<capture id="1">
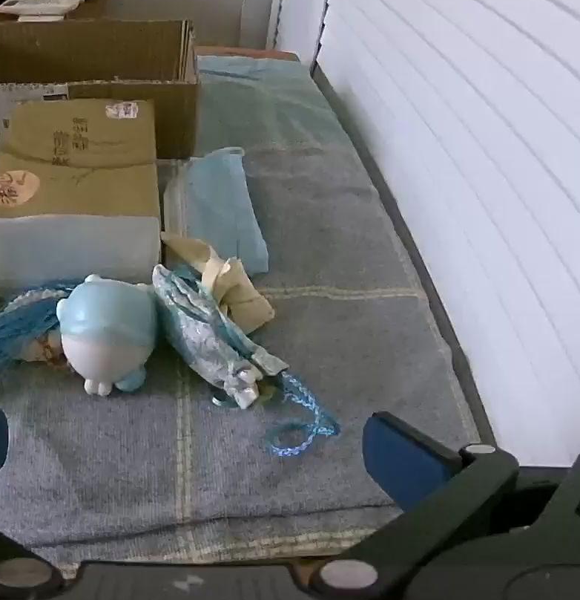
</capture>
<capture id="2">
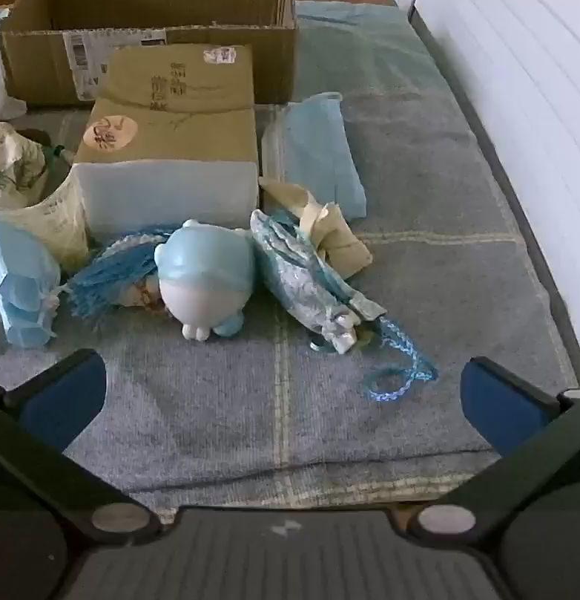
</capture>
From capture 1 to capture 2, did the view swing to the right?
no

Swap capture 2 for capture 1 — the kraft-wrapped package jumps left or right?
left

